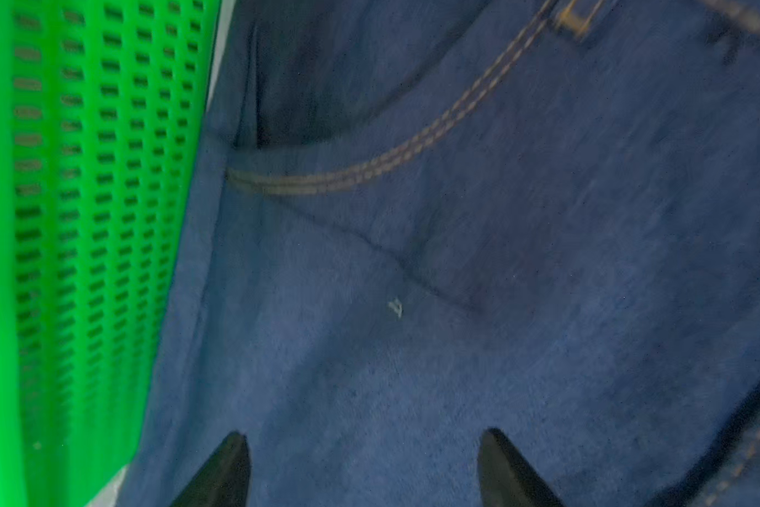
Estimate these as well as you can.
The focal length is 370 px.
Prompt: Nudging the denim @ x=549, y=226 so it sits nearer the image's vertical centre line means moving it which way, right or left?
Response: Left.

Prompt: If the denim @ x=549, y=226 switched sides relative to the gripper, would it end up on the camera's left?
Response: Yes.

Prompt: Is the green basket @ x=78, y=3 less or more of a hazard to an arm working on the right side of the view than to one on the left?
Response: Less.

